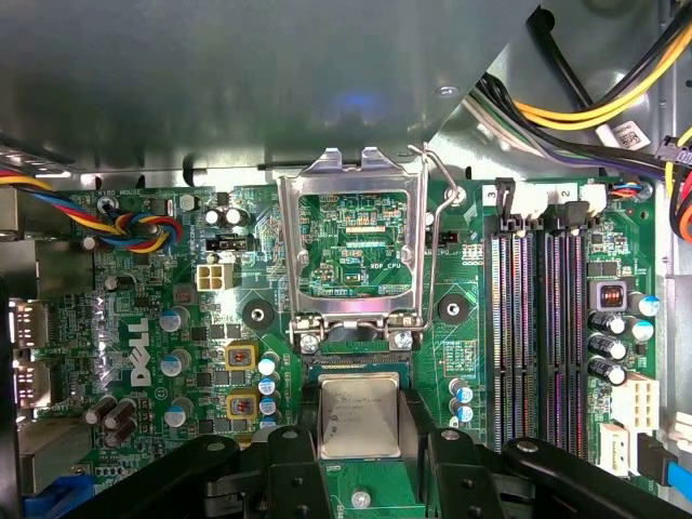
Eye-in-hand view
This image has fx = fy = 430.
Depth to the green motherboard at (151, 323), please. Somewhere near 6.5 inches.
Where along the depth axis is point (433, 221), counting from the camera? Looks like 6.1 inches.
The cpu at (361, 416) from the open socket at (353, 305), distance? It comes to 1.6 inches.
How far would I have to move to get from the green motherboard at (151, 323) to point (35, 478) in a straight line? About 2.3 inches, straight-line.
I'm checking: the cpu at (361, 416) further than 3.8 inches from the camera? Yes.
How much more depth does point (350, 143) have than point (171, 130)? That's about 0.8 inches.
